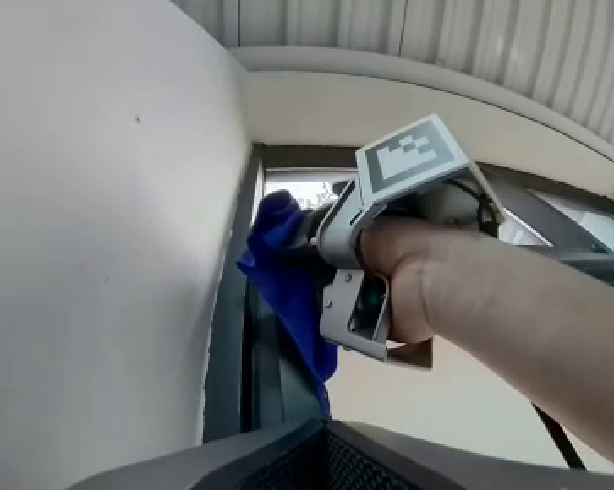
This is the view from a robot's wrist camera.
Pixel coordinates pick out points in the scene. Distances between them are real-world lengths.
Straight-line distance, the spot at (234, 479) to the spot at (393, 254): 13.2 centimeters.
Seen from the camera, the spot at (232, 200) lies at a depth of 44.5 centimeters.
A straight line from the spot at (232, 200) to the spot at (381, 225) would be 34.6 centimeters long.
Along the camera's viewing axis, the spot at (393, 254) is 14.5 centimeters out.
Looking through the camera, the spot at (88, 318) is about 7.7 centimeters away.
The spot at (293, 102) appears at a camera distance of 96.5 centimeters.
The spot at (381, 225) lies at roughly 15.3 centimeters from the camera.
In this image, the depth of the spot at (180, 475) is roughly 5.1 centimeters.
